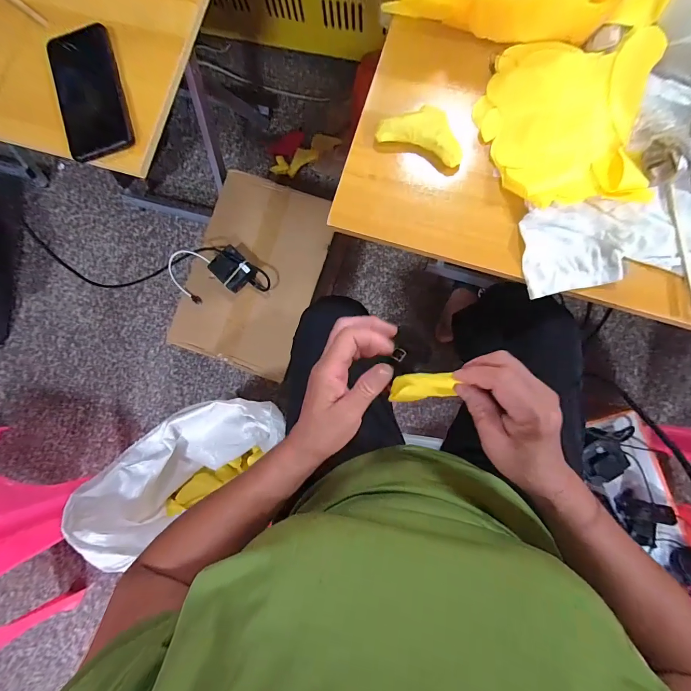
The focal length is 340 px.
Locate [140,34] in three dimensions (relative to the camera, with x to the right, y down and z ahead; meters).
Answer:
(-0.253, -0.385, 0.424)

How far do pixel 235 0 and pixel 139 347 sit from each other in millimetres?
952

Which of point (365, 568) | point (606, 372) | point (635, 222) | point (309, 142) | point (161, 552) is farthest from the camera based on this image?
point (309, 142)

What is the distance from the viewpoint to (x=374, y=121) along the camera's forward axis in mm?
432

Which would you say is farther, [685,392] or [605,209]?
[685,392]

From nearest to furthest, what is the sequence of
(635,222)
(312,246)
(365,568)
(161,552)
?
(365,568)
(161,552)
(635,222)
(312,246)

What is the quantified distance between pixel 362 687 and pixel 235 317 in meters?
0.680

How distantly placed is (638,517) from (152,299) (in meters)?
1.222

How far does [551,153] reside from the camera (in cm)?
39.4

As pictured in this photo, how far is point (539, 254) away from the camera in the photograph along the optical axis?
398 mm

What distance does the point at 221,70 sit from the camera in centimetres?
99.0

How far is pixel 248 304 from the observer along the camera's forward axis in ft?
2.478

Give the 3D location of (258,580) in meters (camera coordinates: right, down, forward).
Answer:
(-0.054, 0.146, 0.213)

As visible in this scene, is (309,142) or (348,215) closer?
(348,215)

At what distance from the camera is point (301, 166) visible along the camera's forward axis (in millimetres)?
973

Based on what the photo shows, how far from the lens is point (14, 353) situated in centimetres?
98.1

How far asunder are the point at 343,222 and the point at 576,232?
27.2 cm

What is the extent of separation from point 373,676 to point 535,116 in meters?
0.532

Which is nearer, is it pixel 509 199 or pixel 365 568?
pixel 365 568

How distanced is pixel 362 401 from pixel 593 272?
0.319m

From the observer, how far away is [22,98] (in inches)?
17.36

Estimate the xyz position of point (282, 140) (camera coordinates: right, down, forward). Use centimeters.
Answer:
(-18.3, -60.0, 100.3)

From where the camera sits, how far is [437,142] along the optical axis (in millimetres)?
404
